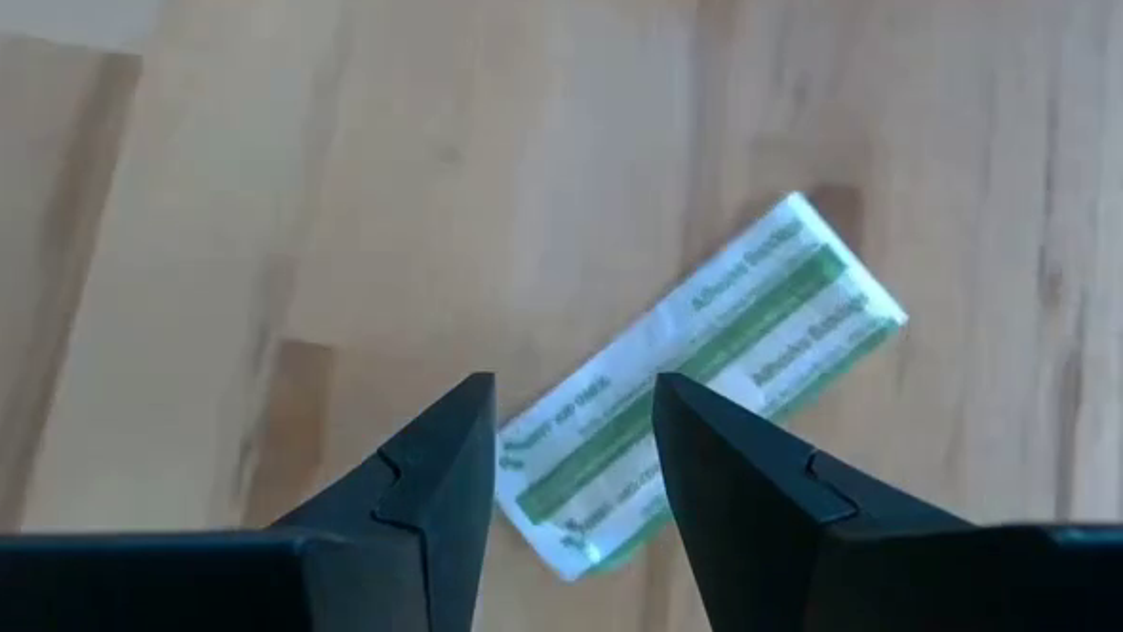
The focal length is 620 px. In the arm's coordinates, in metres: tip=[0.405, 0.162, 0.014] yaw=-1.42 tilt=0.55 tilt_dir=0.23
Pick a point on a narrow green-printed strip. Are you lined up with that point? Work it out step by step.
Narrow green-printed strip: at (541, 499)
Spot straight below the gripper: (581, 399)
Error right in the image ~ -0.008 m
Error up in the image ~ -0.020 m
Image right, in the arm's axes = (cos(yaw), sin(yaw)) = (cos(-1.42), sin(-1.42)) = (0.150, -0.989)
Image up, in the arm's axes = (-sin(yaw), cos(yaw)) = (0.989, 0.150)
Move = error right * image right + error up * image up = -0.008 * (0.150, -0.989) + (-0.020) * (0.989, 0.150) = (-0.021, 0.005) m
Goal = tip + move = (0.405, 0.162) + (-0.021, 0.005) = (0.384, 0.167) m
Distance to move = sqrt((-0.021)**2 + 0.005**2) = 0.022 m
Lined up (within 0.02 m)? 0.022 >= 0.02, so no
